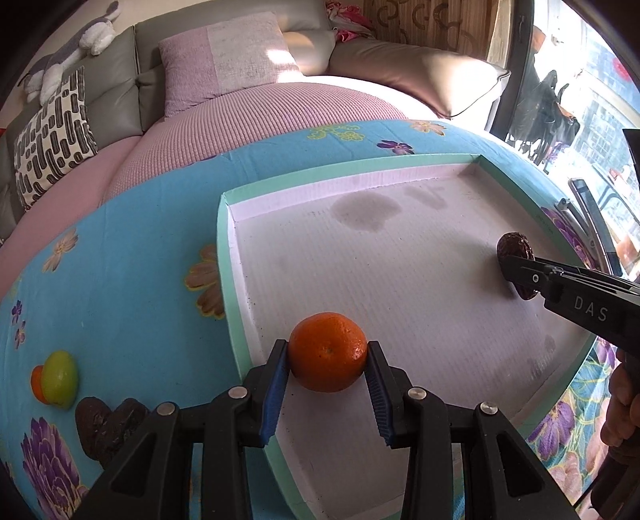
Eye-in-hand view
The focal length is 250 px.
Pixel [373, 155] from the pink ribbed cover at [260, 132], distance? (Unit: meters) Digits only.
0.194

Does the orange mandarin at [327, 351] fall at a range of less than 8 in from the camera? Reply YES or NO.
YES

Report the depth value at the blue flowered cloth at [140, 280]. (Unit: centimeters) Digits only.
16.8

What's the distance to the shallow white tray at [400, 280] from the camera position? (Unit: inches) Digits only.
6.4

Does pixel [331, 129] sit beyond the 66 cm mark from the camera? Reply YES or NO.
NO

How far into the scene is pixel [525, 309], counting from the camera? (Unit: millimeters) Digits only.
147

